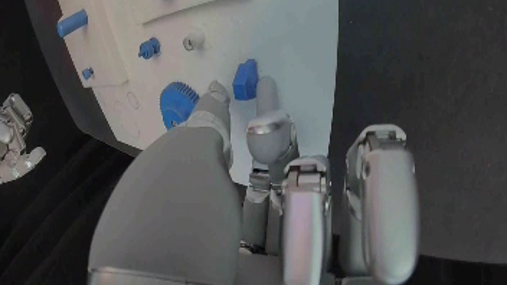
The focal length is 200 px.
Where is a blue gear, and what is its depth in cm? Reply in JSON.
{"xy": [177, 101], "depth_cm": 19.4}
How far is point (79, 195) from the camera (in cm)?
65.6
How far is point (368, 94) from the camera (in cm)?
12.0
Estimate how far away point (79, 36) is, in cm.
22.6
